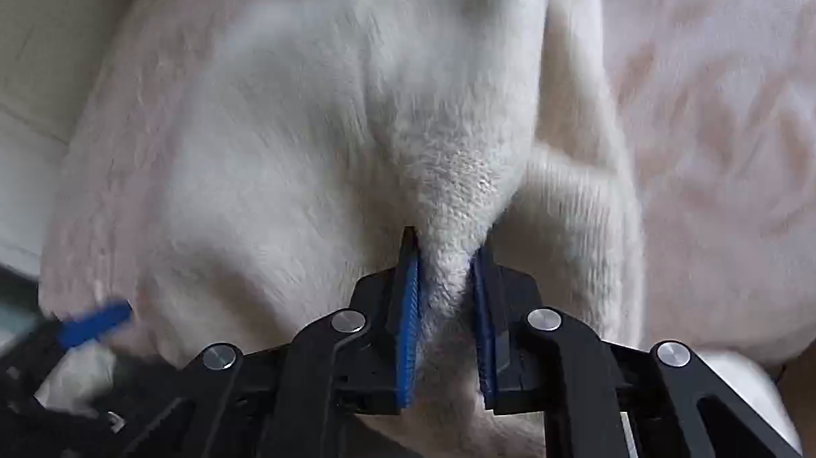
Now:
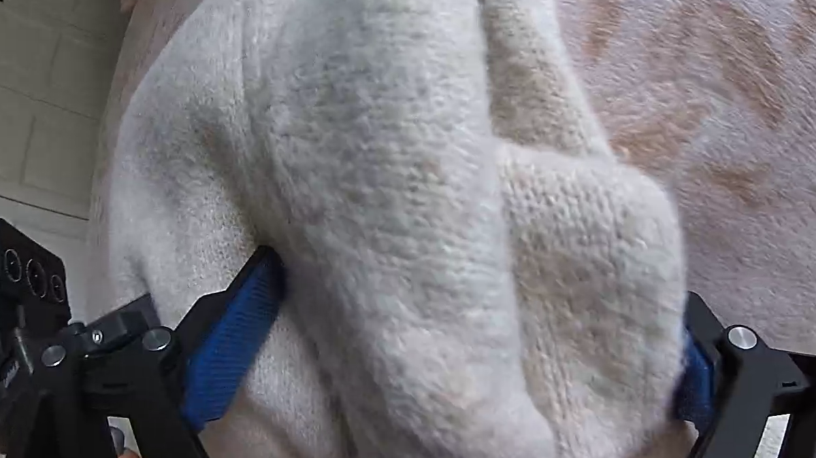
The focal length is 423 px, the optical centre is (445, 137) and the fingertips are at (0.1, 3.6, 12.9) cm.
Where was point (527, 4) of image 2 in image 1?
[583, 63]
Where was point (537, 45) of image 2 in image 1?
[585, 92]
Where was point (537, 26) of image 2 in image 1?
[587, 78]
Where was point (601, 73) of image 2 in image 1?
[625, 113]
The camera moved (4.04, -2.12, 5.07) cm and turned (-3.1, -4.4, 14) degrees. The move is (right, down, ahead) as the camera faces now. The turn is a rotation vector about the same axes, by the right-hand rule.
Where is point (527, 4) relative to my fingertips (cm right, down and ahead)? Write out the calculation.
Same point in image 1: (583, 63)
Lens distortion: too large to triangulate
Depth by eye: about 11.4 cm
Right of the camera: about 2.3 cm
Down from the camera: about -3.8 cm
Offset = (right, down, depth) - fingertips = (2.3, -3.8, 11.4) - (0.1, 3.6, 12.9) = (2.2, -7.4, -1.5) cm
Between the fingers? no
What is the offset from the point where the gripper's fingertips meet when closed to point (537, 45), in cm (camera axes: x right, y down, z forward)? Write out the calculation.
Same point in image 1: (585, 92)
Lens distortion: too large to triangulate
Depth by eye: about 11.0 cm
Right of the camera: about 2.5 cm
Down from the camera: about -2.5 cm
Offset = (right, down, depth) - fingertips = (2.5, -2.5, 11.0) - (0.1, 3.6, 12.9) = (2.4, -6.1, -1.9) cm
Between the fingers? no
